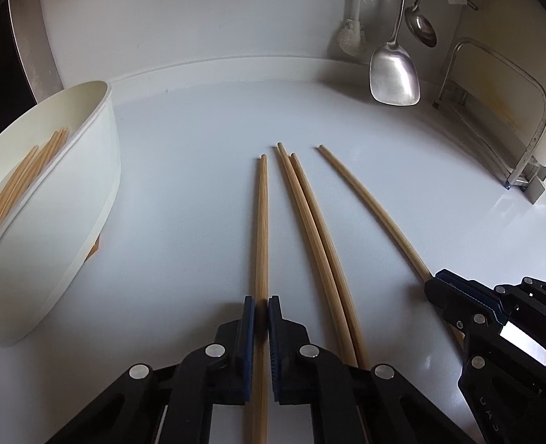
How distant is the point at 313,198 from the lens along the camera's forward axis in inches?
6.86

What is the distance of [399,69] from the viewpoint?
25.7 cm

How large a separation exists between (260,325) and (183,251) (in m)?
0.067

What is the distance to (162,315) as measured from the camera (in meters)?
0.119

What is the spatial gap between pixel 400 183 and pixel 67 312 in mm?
283

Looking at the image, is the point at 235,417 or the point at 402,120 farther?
the point at 402,120

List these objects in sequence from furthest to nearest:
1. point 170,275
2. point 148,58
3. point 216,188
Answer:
1. point 148,58
2. point 216,188
3. point 170,275

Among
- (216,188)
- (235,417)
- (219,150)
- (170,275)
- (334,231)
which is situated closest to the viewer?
(235,417)

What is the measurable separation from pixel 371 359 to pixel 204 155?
7.88 inches

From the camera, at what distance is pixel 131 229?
0.155 metres

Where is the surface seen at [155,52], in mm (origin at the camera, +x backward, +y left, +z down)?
(-272, 171, -262)

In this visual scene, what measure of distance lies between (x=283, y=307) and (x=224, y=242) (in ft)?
0.180

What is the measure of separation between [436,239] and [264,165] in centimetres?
15.2

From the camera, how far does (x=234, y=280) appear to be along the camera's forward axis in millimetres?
136

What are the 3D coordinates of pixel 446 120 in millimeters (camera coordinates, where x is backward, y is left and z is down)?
(-323, -306, -187)

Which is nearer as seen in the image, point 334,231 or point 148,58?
point 334,231

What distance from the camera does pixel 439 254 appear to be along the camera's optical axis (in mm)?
153

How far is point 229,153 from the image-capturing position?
8.20 inches

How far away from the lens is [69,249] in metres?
0.106

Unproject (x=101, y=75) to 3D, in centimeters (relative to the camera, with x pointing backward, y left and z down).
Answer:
(-26.9, 27.0, -24.8)

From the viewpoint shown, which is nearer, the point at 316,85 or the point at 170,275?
the point at 170,275

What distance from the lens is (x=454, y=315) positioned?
0.344 feet

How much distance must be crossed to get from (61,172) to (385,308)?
0.636ft
